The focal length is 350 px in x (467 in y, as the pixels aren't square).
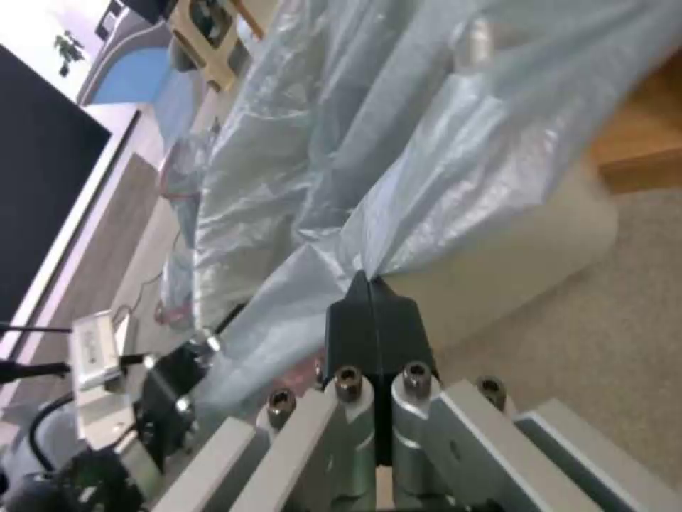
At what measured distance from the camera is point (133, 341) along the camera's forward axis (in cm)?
144.6

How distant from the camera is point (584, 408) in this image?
0.37 meters

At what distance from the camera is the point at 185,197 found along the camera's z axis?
944 mm

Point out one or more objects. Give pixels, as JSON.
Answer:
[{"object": "beige trash can", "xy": [519, 248]}]

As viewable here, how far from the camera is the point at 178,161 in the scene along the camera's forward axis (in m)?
1.01

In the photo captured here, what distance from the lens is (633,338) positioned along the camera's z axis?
36.5 centimetres

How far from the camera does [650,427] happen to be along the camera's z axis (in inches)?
12.87

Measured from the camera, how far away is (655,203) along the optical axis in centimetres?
39.9
